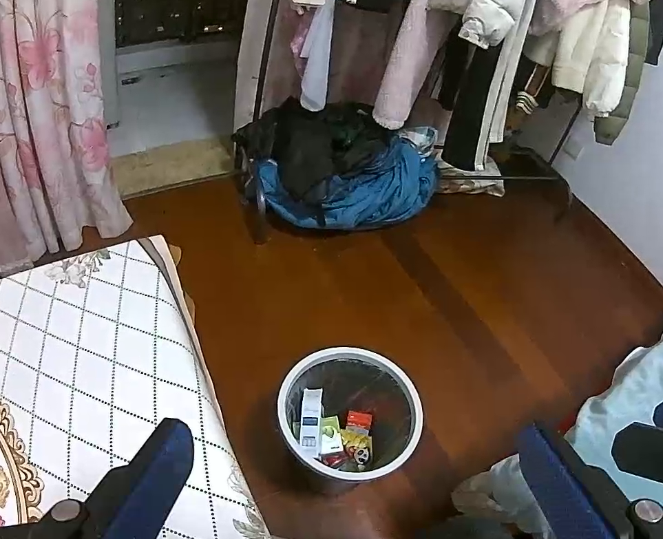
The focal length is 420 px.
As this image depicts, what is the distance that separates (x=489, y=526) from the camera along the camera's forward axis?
0.368 meters

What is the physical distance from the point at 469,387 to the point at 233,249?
792mm

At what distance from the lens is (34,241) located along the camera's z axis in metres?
1.046

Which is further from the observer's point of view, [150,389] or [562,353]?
[562,353]

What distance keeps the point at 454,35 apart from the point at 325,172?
69.4 centimetres

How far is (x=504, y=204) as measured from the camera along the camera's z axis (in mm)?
1728

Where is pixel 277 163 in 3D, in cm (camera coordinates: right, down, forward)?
(-16.3, -32.0, 124.6)

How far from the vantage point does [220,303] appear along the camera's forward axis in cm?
111.9

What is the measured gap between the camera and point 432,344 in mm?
1142

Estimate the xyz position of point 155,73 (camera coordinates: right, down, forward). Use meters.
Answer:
(-1.045, -1.173, 2.164)

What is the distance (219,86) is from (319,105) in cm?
120.5

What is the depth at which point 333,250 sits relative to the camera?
132.9 centimetres

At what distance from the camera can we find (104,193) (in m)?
1.118

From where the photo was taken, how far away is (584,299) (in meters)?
1.405

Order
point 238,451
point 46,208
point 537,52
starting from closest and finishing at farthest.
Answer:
point 238,451, point 46,208, point 537,52

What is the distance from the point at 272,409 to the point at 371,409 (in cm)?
25.3

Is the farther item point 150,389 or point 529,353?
point 529,353

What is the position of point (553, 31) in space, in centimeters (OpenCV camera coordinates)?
(70.4, -79.5, 108.2)

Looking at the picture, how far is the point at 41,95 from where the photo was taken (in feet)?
2.700

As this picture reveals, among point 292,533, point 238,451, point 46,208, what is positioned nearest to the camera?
point 292,533

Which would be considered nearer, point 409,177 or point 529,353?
point 529,353

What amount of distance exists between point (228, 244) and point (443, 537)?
1061 mm

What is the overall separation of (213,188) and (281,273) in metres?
0.463
